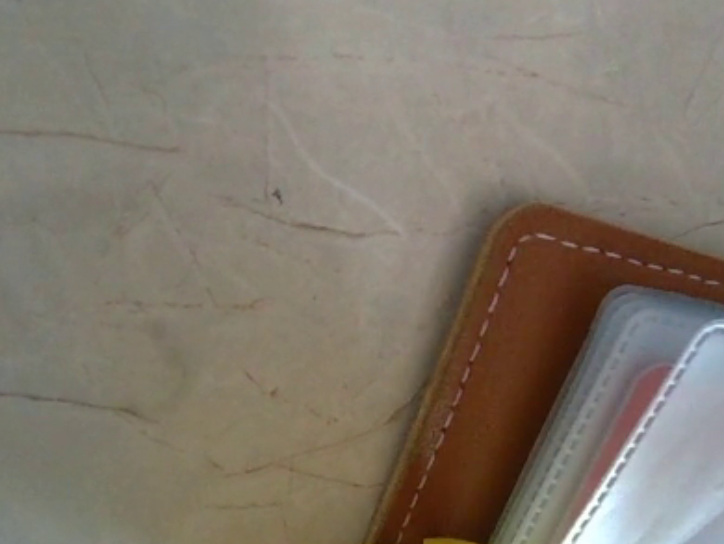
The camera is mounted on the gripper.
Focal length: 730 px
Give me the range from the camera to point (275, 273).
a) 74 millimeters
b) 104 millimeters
a
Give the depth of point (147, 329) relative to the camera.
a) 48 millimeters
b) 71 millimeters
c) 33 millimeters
b
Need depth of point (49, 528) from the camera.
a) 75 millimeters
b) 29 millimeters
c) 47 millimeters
a
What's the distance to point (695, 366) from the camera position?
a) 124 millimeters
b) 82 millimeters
b
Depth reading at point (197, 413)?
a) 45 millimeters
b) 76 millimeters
b
